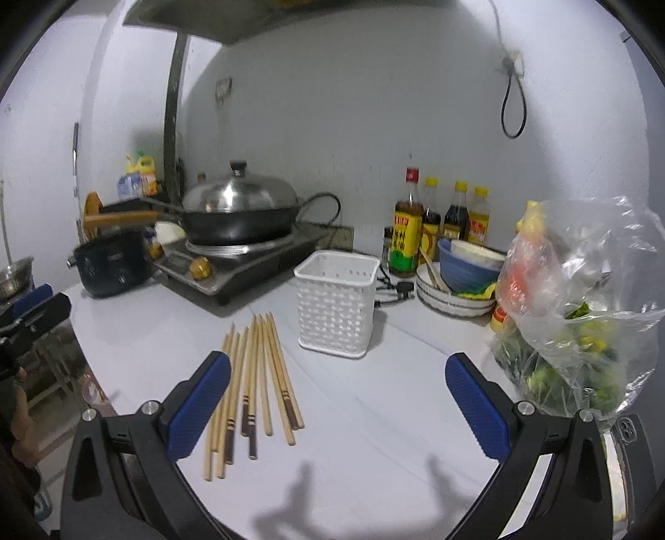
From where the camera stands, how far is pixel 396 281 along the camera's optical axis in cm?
59.5

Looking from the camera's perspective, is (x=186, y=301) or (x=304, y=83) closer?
(x=186, y=301)

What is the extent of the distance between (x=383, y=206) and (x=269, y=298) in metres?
0.410

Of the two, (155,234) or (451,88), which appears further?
(155,234)

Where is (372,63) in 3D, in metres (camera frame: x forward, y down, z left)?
(0.534, -0.618, -0.103)

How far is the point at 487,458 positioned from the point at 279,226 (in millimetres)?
542

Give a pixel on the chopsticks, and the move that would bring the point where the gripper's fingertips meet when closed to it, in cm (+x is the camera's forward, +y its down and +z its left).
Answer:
(254, 386), offset (15.0, 9.6, 10.1)

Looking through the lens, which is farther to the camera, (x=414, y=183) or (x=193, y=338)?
(x=414, y=183)

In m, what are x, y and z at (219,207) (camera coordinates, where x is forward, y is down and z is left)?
(0.456, -0.140, 0.234)

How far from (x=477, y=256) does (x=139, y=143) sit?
1.414 metres

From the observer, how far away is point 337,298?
31.0cm

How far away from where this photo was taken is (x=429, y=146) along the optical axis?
22.60 inches

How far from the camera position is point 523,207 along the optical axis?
511 mm

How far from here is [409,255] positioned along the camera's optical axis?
580mm

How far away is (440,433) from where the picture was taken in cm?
22.2

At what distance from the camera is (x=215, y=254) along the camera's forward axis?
48.1cm

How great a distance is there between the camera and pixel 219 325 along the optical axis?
398 mm

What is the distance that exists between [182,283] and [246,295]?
18.6 centimetres

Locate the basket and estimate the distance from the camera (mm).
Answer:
(337, 303), 315 mm
